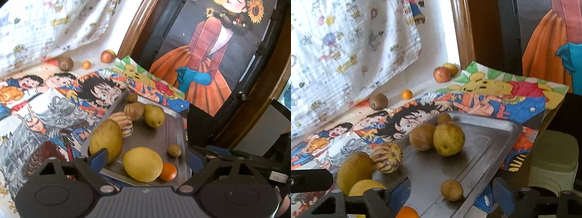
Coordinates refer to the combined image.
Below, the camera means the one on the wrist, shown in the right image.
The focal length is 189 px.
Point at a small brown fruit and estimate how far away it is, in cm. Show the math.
Position in the image: (452, 190)
Edge pixels: (440, 190), (463, 190)
Size in the image = 463 − 440 = 23 px
True size ≈ 2.8 cm
Depth = focal length × true size / size in the image = 189 × 2.8 / 23 = 23.0 cm
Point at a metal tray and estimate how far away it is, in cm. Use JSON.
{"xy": [474, 143], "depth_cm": 32.3}
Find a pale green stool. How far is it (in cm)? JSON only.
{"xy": [554, 161], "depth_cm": 60.5}
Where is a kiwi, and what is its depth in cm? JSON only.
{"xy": [378, 101], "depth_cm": 51.5}
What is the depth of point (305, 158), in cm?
36.1
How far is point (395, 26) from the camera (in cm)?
51.3
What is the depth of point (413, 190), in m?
0.256
